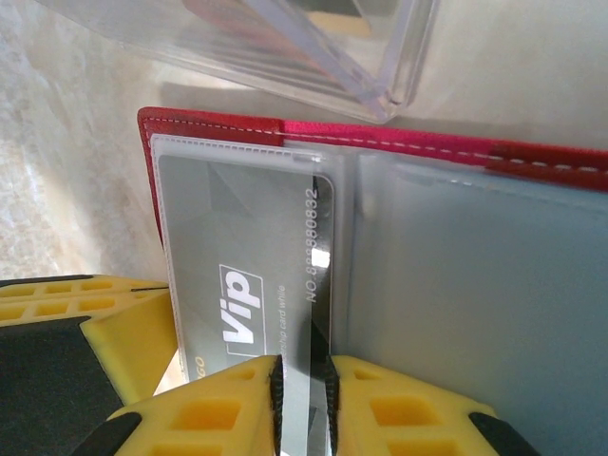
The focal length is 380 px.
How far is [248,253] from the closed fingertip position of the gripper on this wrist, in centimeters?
3.3

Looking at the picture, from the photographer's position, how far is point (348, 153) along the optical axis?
74 millimetres

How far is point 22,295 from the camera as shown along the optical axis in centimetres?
12.7

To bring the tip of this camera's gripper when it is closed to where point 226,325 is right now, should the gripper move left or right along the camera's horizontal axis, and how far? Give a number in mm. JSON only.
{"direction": "left", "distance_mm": 23}

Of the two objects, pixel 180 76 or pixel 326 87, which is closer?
pixel 326 87

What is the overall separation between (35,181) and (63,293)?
0.145 metres

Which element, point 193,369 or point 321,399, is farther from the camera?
point 193,369

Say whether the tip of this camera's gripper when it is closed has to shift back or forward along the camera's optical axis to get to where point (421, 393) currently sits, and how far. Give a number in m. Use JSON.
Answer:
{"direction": "back", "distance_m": 0.023}

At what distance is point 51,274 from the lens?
0.855ft

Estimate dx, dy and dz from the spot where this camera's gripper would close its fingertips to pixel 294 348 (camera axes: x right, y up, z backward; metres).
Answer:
(-0.003, 0.006, -0.001)

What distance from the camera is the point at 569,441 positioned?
6.3 centimetres

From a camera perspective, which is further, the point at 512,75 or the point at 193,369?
the point at 193,369

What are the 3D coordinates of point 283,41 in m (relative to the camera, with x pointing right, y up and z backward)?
(-0.005, 0.042, -0.082)

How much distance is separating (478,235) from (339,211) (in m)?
0.026

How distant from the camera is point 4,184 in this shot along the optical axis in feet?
0.924

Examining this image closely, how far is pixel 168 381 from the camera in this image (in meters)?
0.176

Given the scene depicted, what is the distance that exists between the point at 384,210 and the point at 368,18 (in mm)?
35

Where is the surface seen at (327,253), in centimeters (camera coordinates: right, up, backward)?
(0.5, -0.5, -8.1)

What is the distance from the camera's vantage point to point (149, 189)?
0.463 ft

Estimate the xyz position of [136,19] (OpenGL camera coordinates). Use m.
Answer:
(-0.053, 0.067, -0.116)

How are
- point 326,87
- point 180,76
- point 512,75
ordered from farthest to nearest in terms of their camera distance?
point 180,76
point 326,87
point 512,75

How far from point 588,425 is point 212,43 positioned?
11.4 centimetres

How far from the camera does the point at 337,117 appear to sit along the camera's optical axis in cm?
8.0

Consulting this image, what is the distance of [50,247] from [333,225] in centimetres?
24.2

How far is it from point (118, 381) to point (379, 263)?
0.277 feet

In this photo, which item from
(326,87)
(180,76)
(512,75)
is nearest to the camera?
(512,75)

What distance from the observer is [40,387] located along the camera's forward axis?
98mm
